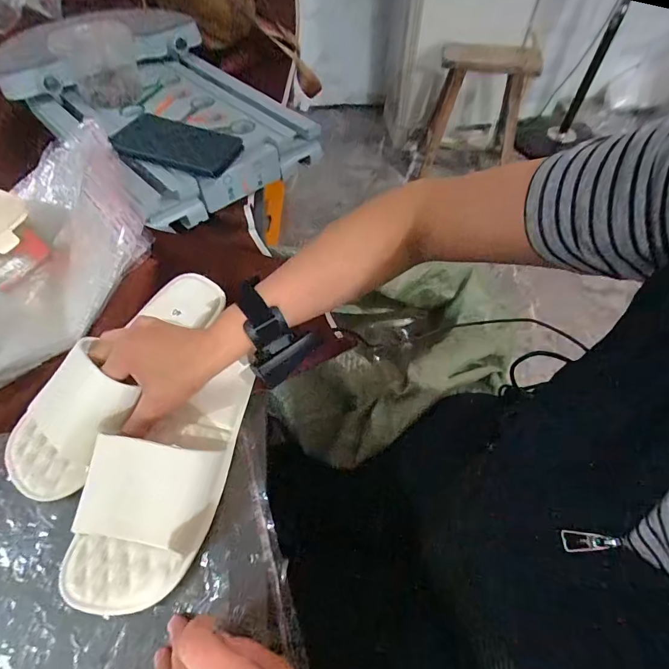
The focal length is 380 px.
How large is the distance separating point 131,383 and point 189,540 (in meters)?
0.14

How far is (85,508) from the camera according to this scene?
0.30 m

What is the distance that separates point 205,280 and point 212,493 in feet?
0.76

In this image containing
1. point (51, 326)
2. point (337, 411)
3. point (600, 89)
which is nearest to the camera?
point (51, 326)

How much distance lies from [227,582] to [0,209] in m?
0.50

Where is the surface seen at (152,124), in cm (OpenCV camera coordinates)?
(-25.8, -29.4, 56.2)

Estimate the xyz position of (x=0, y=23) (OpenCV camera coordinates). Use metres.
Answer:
(-0.830, -0.768, 1.002)

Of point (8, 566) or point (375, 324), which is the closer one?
point (8, 566)

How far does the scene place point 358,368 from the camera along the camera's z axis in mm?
862

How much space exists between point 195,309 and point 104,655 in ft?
1.00

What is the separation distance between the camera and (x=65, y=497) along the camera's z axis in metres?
0.34

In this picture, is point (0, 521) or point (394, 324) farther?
point (394, 324)

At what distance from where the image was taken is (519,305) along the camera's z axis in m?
0.79

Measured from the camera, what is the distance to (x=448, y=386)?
0.57 meters

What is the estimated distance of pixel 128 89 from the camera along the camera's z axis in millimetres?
646

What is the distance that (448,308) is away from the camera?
813 millimetres

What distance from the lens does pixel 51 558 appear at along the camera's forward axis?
32.0cm

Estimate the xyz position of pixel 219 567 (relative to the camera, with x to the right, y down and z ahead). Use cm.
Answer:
(-9.6, 19.6, 31.0)

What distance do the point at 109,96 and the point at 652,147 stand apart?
740 mm

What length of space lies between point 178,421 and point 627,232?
38.8 centimetres

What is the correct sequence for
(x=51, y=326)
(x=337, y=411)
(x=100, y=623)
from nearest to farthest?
1. (x=100, y=623)
2. (x=51, y=326)
3. (x=337, y=411)

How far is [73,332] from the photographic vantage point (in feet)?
1.41
